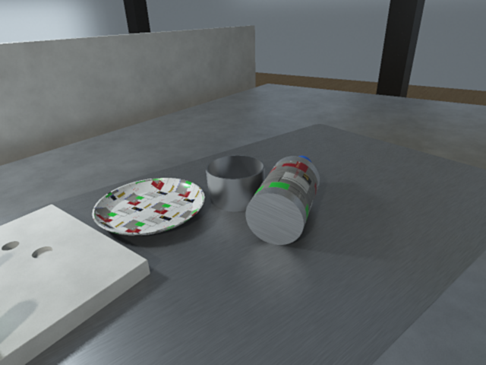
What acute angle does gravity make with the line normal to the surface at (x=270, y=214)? 90°.
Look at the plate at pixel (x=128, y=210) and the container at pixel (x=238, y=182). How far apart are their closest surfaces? 0.3 inches.
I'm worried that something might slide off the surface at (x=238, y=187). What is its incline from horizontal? 89°.
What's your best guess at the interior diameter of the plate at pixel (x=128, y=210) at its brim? 5.6 inches.
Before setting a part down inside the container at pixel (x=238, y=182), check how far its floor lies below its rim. 1.8 inches.
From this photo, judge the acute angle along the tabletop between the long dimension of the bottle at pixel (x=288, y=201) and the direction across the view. 69°.
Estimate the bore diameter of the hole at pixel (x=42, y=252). 0.8 inches.
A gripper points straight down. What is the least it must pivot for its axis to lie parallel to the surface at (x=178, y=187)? 55°.
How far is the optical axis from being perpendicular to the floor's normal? 27°.
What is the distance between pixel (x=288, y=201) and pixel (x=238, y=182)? 3.7 inches.
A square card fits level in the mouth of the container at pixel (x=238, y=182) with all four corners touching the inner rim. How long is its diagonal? 3.0 inches.
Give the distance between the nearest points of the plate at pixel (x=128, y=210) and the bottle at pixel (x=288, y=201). 2.8 inches.
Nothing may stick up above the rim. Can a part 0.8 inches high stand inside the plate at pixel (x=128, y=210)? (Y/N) N.
